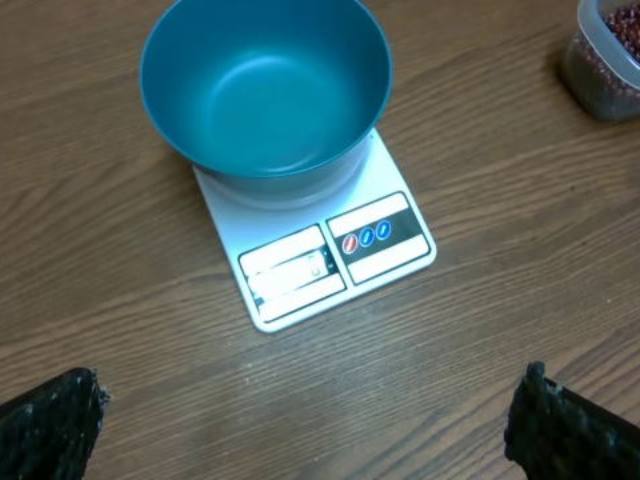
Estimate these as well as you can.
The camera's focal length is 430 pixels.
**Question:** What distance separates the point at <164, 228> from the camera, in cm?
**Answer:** 35.2 centimeters

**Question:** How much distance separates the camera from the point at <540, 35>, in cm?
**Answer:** 43.4 centimeters

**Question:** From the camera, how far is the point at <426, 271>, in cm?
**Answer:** 34.9 centimeters

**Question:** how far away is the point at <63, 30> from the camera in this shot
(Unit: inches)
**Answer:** 16.4 inches

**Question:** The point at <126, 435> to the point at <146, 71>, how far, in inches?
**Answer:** 9.8 inches

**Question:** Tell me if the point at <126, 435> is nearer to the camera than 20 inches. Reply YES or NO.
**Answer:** YES

